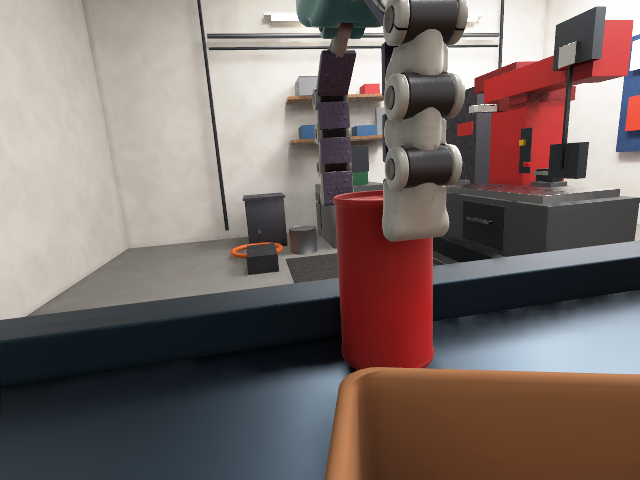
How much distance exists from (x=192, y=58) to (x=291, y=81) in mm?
1336

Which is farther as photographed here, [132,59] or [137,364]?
[132,59]

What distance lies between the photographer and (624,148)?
14.566ft

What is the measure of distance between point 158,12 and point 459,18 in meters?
5.632

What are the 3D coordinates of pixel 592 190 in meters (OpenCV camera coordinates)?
(1.996, -0.363, 2.574)

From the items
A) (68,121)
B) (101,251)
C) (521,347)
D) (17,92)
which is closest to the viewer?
(521,347)

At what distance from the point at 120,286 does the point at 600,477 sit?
378.5cm

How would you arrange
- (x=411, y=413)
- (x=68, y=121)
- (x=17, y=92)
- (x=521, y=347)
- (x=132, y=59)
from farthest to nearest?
1. (x=132, y=59)
2. (x=68, y=121)
3. (x=17, y=92)
4. (x=521, y=347)
5. (x=411, y=413)

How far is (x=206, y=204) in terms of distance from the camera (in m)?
5.076

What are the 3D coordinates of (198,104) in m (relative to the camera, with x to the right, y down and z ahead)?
(-1.658, -1.849, 4.795)

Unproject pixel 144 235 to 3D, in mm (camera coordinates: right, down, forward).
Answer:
(-2498, -64, 5003)

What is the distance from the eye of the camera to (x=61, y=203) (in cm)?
339.9

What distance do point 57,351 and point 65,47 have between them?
4.915 m

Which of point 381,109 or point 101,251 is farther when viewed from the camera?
point 381,109

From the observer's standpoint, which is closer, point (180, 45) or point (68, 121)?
point (68, 121)

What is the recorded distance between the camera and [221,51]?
471.8cm

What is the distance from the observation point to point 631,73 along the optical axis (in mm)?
4271

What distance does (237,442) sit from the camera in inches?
6.22

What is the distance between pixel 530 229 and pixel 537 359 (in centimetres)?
273.4

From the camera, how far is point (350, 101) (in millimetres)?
5092

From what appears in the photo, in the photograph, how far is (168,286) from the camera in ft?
10.576

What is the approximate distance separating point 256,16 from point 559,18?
4.450m

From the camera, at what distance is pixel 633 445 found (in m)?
0.098
